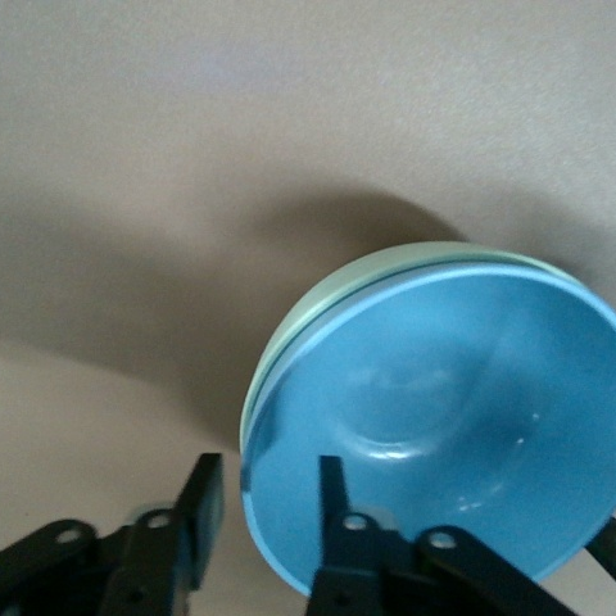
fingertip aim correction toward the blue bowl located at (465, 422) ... Right: 3.1 inches / up: 0.5 inches.
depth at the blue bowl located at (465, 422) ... 8.1 inches.
